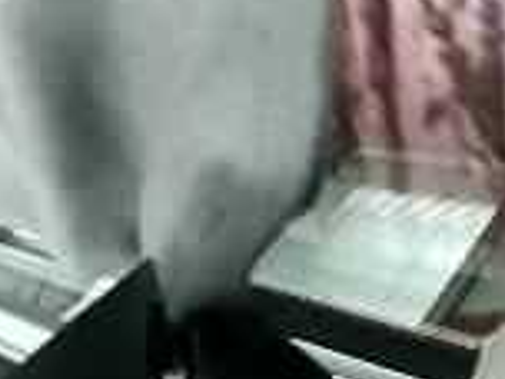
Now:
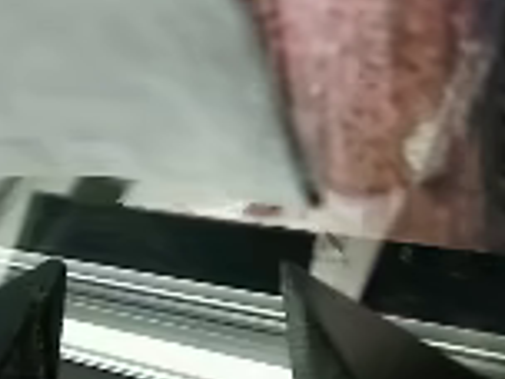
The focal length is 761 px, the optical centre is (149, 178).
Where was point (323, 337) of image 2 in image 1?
on the gripper
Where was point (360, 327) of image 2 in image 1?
on the gripper
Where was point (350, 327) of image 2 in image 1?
on the gripper
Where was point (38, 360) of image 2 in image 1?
on the gripper
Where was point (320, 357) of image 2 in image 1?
on the gripper
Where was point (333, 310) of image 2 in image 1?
on the gripper
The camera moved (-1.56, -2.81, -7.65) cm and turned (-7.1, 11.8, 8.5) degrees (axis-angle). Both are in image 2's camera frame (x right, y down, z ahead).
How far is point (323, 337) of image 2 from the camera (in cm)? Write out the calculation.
Same point in image 1: it moves with the camera, so can't triangulate
Depth by eye: about 13.7 cm
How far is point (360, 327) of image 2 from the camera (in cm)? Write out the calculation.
Same point in image 1: it moves with the camera, so can't triangulate
Depth by eye: about 13.1 cm
